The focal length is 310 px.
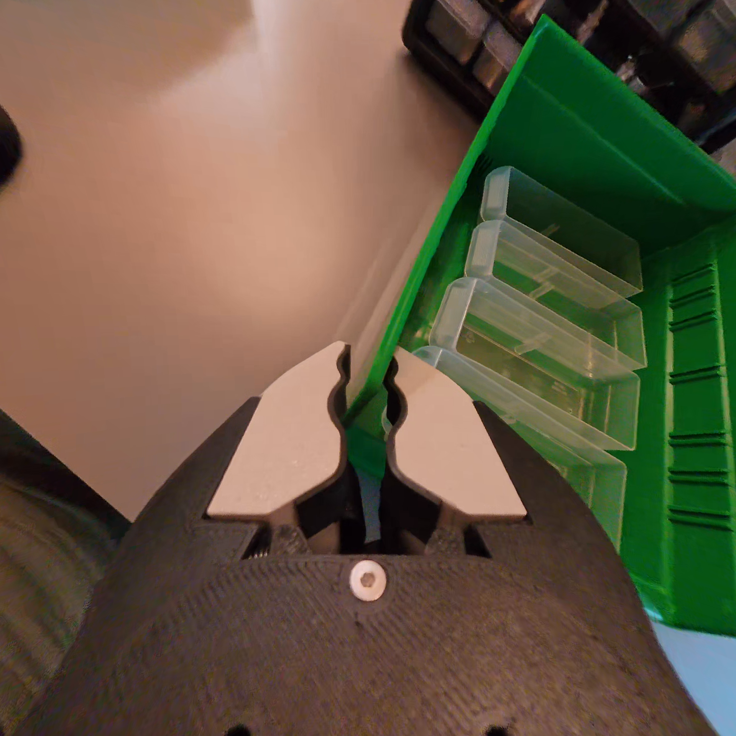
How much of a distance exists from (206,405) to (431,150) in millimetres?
286

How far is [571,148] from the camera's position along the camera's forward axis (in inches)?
9.44

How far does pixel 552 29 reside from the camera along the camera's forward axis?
193mm

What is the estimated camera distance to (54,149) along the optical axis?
0.572 feet

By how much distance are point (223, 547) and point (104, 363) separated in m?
0.15

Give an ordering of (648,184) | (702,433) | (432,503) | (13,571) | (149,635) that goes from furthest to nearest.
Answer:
(648,184)
(702,433)
(13,571)
(432,503)
(149,635)

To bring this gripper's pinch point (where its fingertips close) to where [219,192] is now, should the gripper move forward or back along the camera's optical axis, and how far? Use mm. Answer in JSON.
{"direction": "forward", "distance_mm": 56}

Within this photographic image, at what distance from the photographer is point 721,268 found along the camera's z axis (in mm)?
222

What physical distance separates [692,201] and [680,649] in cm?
32.7

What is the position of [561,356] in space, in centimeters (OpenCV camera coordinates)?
(14.7, -0.9, 23.5)

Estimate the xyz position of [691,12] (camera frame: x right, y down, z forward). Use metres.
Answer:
(0.219, -0.241, 0.209)

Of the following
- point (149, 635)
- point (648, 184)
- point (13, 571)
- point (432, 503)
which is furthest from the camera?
point (648, 184)

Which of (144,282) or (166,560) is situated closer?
(166,560)

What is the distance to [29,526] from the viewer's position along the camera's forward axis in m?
0.18

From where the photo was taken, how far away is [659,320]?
0.784 ft

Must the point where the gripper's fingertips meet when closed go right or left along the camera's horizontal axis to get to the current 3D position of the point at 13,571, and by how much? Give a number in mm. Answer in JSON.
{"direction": "left", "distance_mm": 184}

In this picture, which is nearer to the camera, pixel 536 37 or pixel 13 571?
pixel 13 571

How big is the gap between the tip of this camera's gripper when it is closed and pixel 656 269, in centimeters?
28.6

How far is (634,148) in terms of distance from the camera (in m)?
0.23

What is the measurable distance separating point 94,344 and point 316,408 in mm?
140

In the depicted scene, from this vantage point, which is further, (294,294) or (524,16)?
(524,16)

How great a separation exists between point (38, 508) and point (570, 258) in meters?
0.41

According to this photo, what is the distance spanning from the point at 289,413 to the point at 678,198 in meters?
0.34

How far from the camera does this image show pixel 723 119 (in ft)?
0.75

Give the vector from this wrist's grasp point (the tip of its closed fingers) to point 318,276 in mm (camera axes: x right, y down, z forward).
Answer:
(-33, -53, 63)

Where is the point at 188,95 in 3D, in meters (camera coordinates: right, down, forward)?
(-0.124, -0.188, 0.213)

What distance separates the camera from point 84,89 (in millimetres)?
190
